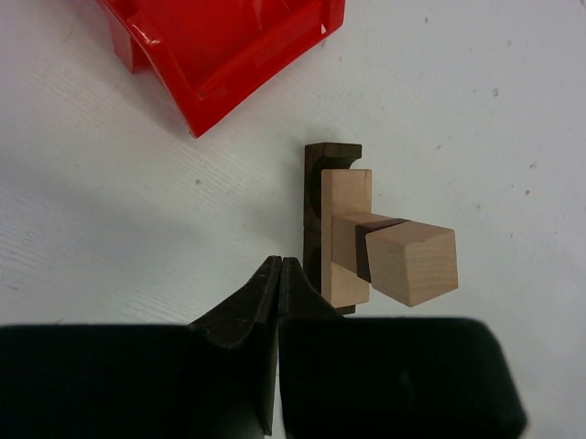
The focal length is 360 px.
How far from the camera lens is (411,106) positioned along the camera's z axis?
0.960 feet

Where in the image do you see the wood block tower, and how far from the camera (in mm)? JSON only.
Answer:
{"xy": [366, 238], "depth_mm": 188}

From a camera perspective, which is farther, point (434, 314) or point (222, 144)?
point (434, 314)

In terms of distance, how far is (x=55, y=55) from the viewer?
0.192 meters

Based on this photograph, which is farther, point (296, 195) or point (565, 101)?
point (565, 101)

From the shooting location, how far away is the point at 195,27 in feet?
0.718

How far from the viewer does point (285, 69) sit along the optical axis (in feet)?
0.805

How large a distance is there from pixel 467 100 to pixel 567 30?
15.6cm

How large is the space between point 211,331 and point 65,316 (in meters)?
0.184

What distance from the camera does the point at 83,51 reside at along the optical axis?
197mm

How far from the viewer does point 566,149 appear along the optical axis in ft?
1.259

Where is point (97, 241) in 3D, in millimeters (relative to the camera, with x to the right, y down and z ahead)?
(-120, 12, 211)

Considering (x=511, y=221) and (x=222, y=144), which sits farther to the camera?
(x=511, y=221)

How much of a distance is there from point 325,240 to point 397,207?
0.317ft

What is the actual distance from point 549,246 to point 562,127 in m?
0.130

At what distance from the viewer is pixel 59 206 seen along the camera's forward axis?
201mm

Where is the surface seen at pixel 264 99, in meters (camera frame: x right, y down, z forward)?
(-0.024, -0.084, 0.242)

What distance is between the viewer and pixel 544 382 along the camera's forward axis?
432 mm
